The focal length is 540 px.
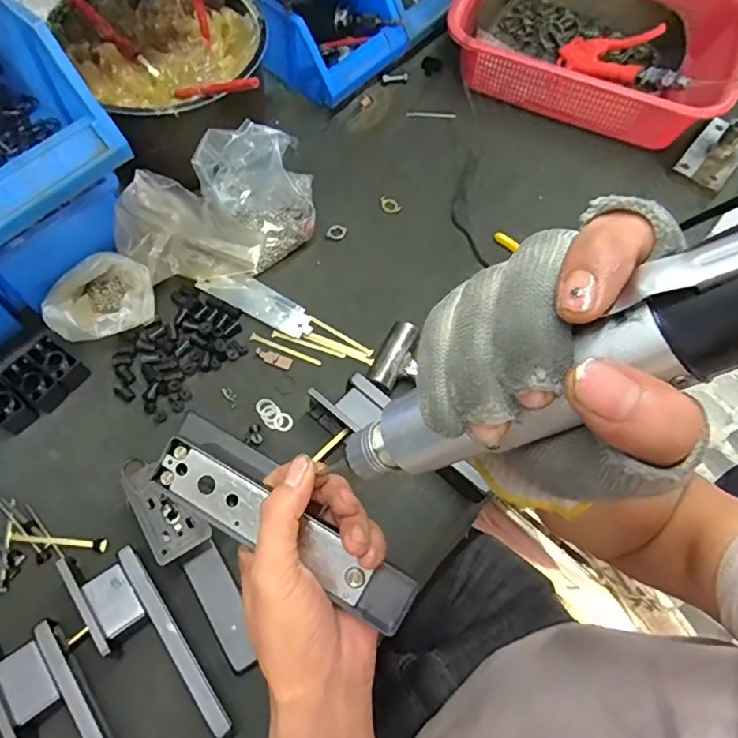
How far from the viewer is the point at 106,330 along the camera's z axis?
0.536 metres

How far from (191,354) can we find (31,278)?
0.175 metres

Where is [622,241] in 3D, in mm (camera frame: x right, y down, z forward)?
(75, -38, 163)

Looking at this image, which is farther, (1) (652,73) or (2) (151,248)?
(1) (652,73)

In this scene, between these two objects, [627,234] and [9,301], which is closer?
[627,234]

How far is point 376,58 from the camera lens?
71.0 centimetres

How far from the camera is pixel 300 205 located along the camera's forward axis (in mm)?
561

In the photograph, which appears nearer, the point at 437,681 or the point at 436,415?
the point at 436,415

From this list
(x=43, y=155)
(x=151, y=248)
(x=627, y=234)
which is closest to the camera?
(x=627, y=234)

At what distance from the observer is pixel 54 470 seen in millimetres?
505

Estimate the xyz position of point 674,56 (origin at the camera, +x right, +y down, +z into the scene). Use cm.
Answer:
(42.5, -43.8, 77.0)

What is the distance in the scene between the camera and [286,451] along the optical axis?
1.726 feet

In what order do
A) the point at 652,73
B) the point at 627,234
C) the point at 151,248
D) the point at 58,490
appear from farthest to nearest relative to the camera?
the point at 652,73
the point at 151,248
the point at 58,490
the point at 627,234

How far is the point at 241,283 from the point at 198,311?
61 mm

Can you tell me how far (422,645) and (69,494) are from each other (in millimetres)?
388

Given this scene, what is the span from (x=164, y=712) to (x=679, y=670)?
0.383 m

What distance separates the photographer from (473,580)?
0.597m

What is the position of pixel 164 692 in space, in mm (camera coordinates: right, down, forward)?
(-171, 270, 446)

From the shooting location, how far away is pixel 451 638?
576 mm

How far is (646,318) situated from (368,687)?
0.254m

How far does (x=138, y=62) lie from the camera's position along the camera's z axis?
602mm

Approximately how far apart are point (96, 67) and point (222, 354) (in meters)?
0.346

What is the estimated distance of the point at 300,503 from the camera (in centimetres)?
29.1
